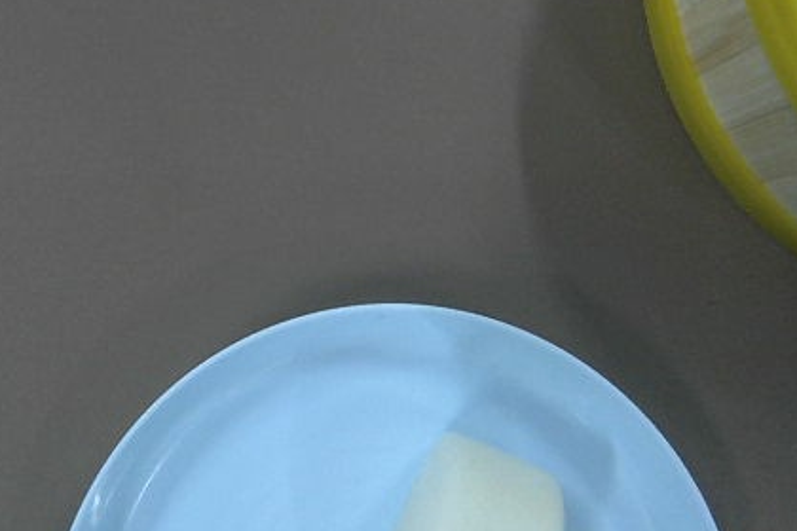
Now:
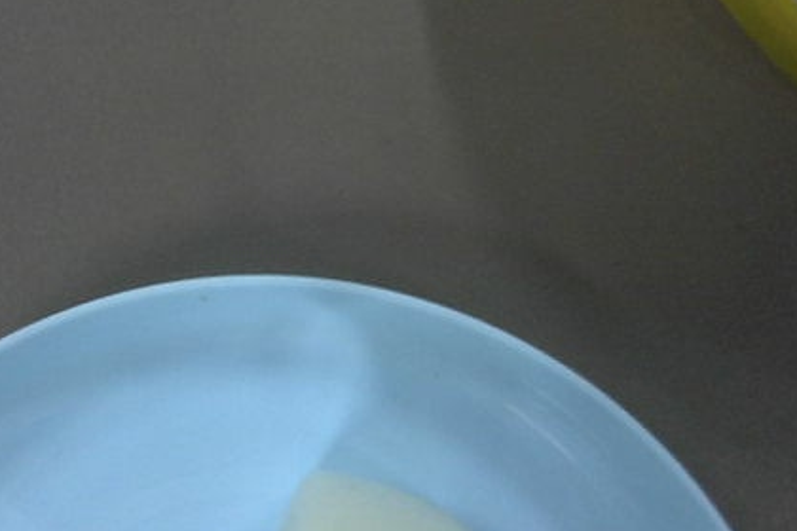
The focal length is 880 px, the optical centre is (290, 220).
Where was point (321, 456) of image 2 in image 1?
[441, 425]
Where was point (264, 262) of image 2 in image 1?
[409, 300]
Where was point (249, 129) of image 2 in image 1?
[405, 216]
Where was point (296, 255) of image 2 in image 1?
[430, 297]
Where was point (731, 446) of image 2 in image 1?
[700, 442]
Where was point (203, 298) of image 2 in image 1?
[383, 317]
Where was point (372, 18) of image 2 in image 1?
[487, 152]
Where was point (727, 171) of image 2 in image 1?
[705, 266]
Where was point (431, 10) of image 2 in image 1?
[524, 150]
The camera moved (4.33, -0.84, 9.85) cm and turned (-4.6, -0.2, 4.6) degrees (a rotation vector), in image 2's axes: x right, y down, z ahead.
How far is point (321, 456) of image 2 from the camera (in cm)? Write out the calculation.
In image 1: (441, 425)
Lens distortion: small
With the camera's turn undone = (441, 425) rotated by (4.6, 0.2, -4.6) degrees = (455, 339)
Parallax in x = 455 - 321 = 134 px
Pixels from centre = 455 - 290 = 165 px
Depth = (focal length * move right - pixels from centre * move ahead) / parallax = (880 * 4.33 - 165 * 9.85) / 134 = (3810.4 - 1625.25) / 134 = 2185.15 / 134 = 16.3 cm
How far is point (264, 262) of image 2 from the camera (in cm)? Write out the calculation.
In image 1: (409, 300)
Lens distortion: small
With the camera's turn undone = (409, 300) rotated by (4.6, 0.2, -4.6) degrees = (415, 219)
Parallax in x = 415 - 264 = 151 px
Pixels from centre = 415 - 290 = 125 px
Depth = (focal length * move right - pixels from centre * move ahead) / parallax = (880 * 4.33 - 125 * 9.85) / 151 = (3810.4 - 1231.25) / 151 = 2579.15 / 151 = 17.1 cm
